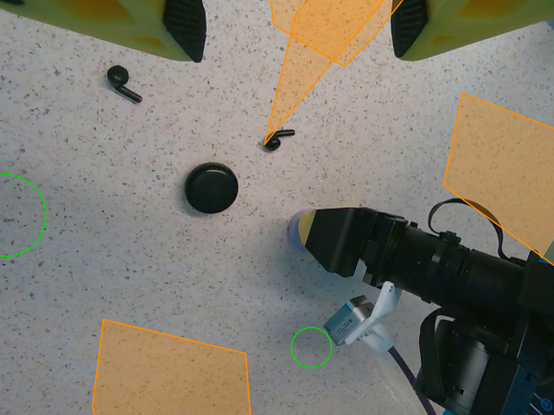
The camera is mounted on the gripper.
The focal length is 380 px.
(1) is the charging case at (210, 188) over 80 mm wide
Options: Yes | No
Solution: No
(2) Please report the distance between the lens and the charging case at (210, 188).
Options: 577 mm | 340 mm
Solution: 340 mm
